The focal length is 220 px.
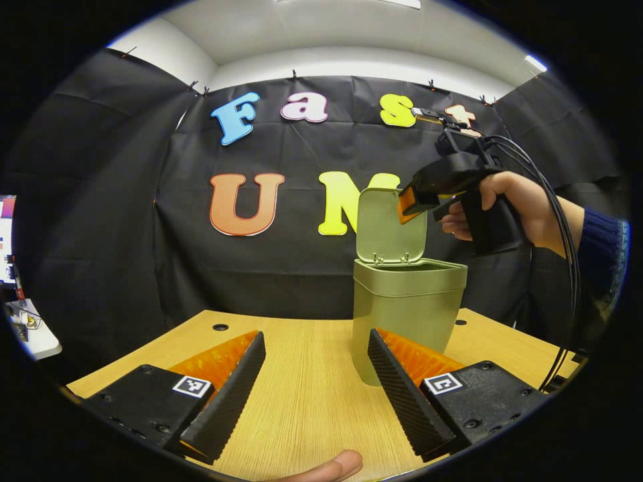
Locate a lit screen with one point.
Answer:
[3, 238]

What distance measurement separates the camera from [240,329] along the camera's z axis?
553 millimetres

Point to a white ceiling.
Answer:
[321,30]

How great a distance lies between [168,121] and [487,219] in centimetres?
113.8

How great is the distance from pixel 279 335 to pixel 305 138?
820 mm

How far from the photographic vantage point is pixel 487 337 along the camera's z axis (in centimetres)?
42.1

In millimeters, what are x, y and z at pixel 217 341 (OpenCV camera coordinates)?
(-272, 295, 455)

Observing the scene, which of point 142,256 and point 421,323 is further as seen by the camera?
point 142,256

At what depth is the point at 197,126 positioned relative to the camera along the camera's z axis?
0.718m

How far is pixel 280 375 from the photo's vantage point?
0.341 m

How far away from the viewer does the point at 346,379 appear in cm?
33.5

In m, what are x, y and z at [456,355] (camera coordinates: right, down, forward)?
(0.322, 0.305, 0.362)

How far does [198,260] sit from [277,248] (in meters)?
0.315

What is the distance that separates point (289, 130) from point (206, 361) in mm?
930

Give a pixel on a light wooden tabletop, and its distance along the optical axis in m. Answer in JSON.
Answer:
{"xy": [307, 388], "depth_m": 0.305}

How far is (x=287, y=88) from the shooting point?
30.39 inches

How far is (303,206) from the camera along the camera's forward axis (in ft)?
2.574

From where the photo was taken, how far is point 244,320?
0.627 m

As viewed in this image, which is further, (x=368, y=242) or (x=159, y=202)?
(x=159, y=202)

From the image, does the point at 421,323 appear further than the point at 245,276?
No
